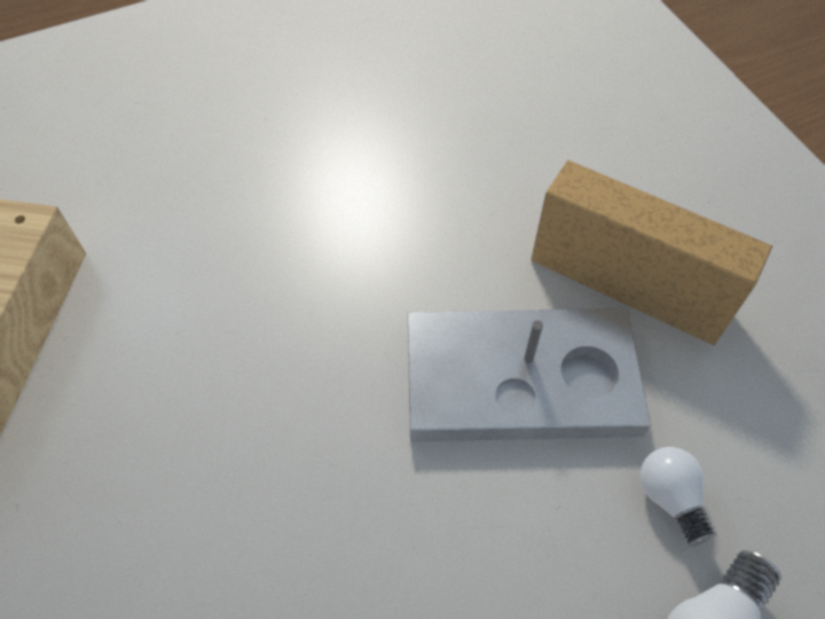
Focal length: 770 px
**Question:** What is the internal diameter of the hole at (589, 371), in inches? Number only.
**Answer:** 1.0

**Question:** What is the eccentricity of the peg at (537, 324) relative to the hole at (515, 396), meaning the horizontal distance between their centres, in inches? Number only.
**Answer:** 0.8

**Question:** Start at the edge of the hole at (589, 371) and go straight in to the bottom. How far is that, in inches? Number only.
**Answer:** 0.4

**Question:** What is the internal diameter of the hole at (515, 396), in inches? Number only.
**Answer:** 0.7

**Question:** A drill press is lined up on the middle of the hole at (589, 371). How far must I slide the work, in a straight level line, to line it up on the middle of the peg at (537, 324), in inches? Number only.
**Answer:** 1.0

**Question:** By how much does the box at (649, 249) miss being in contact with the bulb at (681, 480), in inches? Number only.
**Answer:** 2.5

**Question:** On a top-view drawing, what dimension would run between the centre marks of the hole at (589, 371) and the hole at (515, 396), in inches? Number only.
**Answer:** 1.4

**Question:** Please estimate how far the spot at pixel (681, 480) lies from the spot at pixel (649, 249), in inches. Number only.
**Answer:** 3.8

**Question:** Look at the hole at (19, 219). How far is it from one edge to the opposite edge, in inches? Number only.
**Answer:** 0.2

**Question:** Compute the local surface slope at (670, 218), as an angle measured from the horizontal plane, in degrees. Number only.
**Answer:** 0

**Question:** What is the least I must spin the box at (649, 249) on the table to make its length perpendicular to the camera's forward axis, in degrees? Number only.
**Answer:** 31

